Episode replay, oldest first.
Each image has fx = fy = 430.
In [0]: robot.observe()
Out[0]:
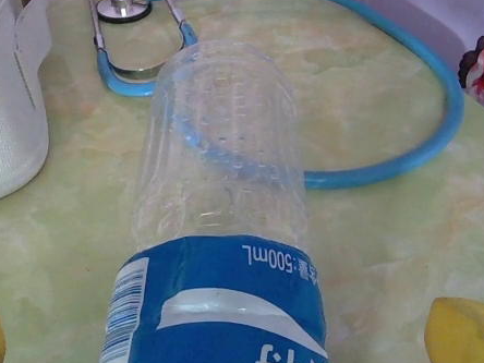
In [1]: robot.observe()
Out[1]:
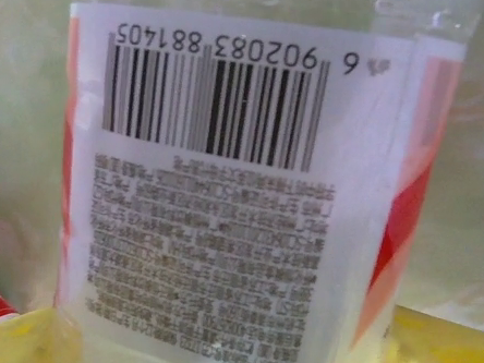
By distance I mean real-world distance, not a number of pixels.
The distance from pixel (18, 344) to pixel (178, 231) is 38 mm.
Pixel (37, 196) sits 141 mm from the camera.
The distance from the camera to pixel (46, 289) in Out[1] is 150 mm.
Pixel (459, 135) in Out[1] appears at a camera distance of 101 mm.
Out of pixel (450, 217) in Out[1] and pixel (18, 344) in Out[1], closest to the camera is pixel (18, 344) in Out[1].
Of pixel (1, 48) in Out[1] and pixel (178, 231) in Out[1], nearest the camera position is pixel (178, 231) in Out[1].
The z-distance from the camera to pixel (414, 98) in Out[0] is 267 mm.
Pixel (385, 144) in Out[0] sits 240 mm from the camera.
